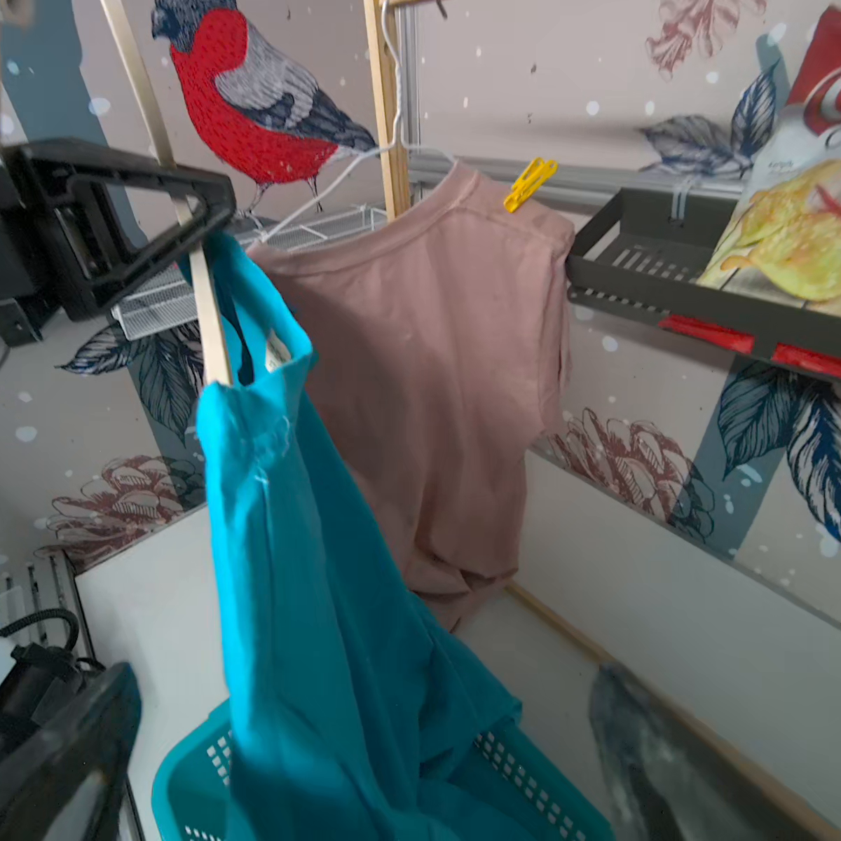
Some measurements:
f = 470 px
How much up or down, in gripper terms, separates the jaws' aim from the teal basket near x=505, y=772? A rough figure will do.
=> Down 349 millimetres
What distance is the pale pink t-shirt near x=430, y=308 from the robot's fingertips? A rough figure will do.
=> About 420 millimetres
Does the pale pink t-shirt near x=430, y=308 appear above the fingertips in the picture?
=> Yes
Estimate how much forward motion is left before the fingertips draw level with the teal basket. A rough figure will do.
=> About 173 millimetres
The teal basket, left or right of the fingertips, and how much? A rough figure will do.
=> Right 123 millimetres
